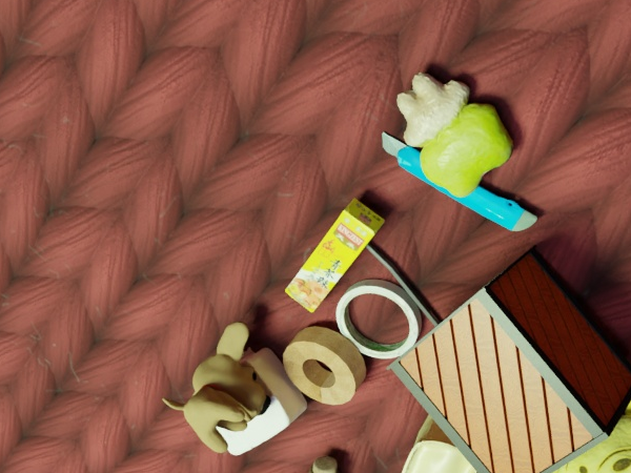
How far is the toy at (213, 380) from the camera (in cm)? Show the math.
Opposite edges: (245, 324), (170, 408)
Real span ≈ 12.5 cm
Span in pixels = √((245 − 170)² + (408 − 324)²) = 113 px
Focal length ≈ 970 px
Distance from the camera = focal length × real span ÷ span in pixels = 970 × 12.5 ÷ 113 = 107.3 cm
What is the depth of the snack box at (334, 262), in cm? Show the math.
Opposite edges: (369, 207), (298, 304)
Real span ≈ 12.7 cm
Span in pixels = √((369 − 298)² + (304 − 207)²) = 120 px
Distance from the camera = focal length × real span ÷ span in pixels = 970 × 12.7 ÷ 120 = 102.7 cm
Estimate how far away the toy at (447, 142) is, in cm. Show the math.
Opposite edges: (415, 74), (498, 167)
Real span ≈ 11.8 cm
Span in pixels = √((498 − 415)² + (167 − 74)²) = 125 px
Distance from the camera = focal length × real span ÷ span in pixels = 970 × 11.8 ÷ 125 = 91.6 cm
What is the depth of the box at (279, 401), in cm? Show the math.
Opposite edges: (216, 431), (291, 381)
Real span ≈ 10.8 cm
Span in pixels = √((291 − 216)² + (431 − 381)²) = 90 px
Distance from the camera = focal length × real span ÷ span in pixels = 970 × 10.8 ÷ 90 = 116.4 cm
